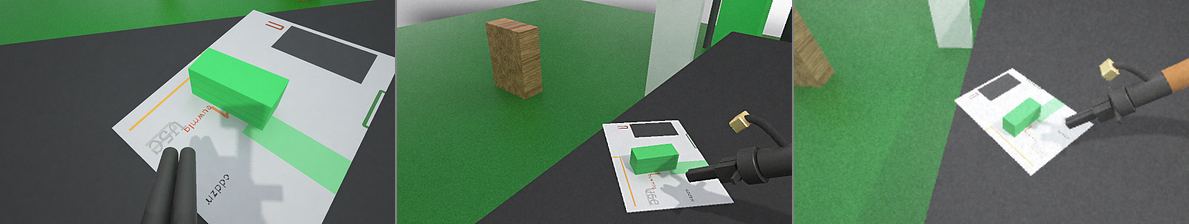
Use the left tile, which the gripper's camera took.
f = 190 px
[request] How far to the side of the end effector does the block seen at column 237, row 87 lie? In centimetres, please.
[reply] 5.7 cm right
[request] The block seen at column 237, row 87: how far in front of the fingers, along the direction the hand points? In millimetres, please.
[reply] ~82 mm
